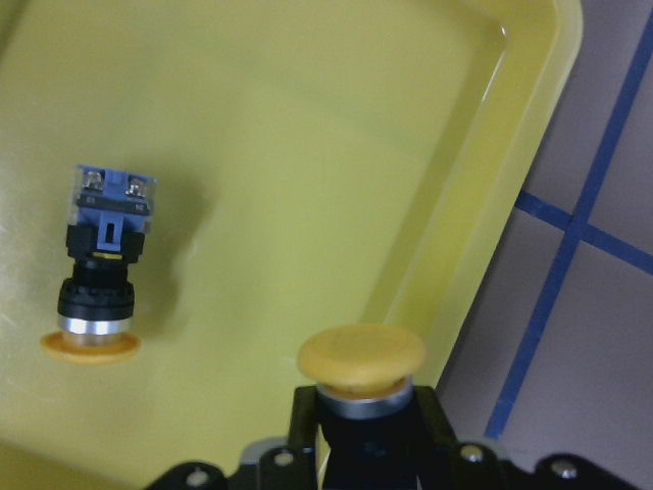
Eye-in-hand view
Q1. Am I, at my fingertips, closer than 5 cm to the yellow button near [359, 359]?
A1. yes

